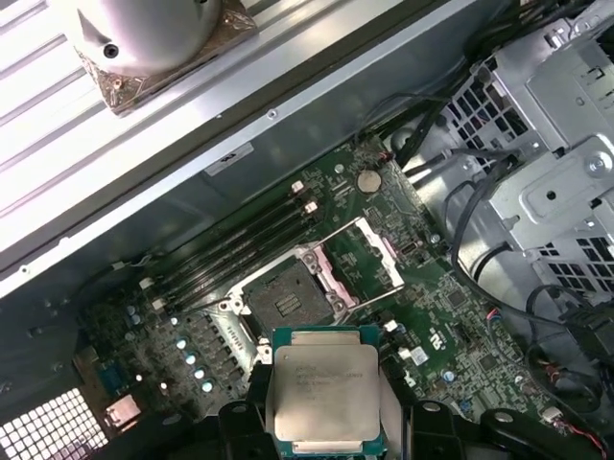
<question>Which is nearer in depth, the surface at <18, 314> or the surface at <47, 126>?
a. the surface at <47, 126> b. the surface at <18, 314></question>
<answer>b.</answer>
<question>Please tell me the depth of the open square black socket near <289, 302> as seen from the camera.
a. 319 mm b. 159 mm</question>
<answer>a.</answer>
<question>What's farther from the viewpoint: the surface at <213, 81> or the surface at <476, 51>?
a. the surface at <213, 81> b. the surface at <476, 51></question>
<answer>a.</answer>
